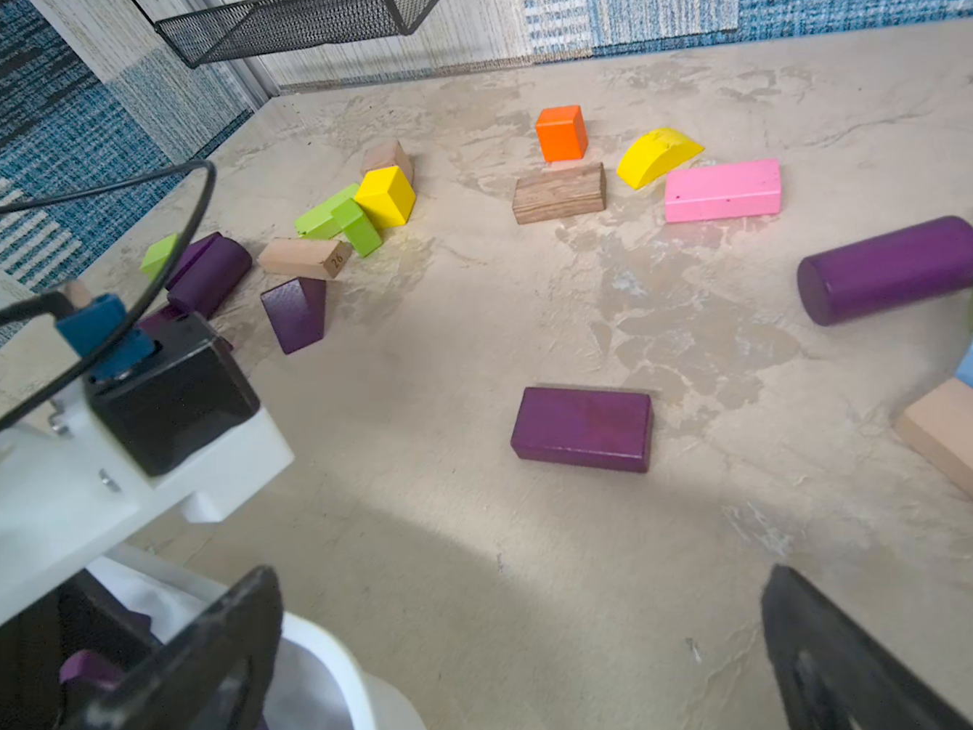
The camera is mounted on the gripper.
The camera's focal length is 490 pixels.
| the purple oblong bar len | 2.4 inches |
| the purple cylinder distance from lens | 7.9 inches |
